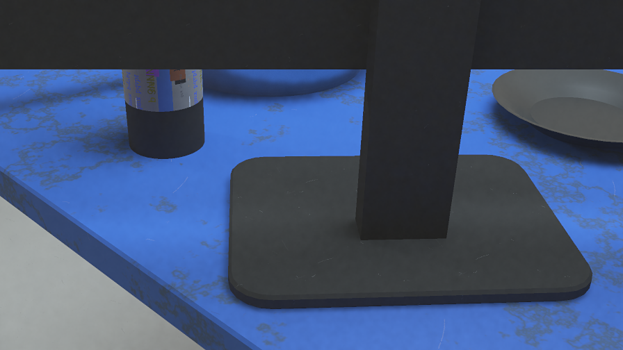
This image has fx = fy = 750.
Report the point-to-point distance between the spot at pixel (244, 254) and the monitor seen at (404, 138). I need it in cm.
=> 11.9 cm
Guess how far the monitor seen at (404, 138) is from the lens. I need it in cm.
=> 43.8 cm
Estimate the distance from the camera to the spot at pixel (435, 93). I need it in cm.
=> 42.5 cm
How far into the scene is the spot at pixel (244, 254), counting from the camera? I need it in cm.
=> 45.3 cm
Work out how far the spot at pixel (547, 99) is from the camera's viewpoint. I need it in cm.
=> 69.3 cm
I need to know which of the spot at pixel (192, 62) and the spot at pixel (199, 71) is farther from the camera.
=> The spot at pixel (199, 71)
